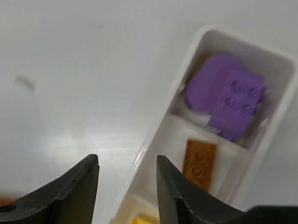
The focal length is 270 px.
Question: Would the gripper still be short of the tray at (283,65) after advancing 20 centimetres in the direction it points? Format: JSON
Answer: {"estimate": false}

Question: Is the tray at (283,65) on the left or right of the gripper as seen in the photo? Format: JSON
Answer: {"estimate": "right"}

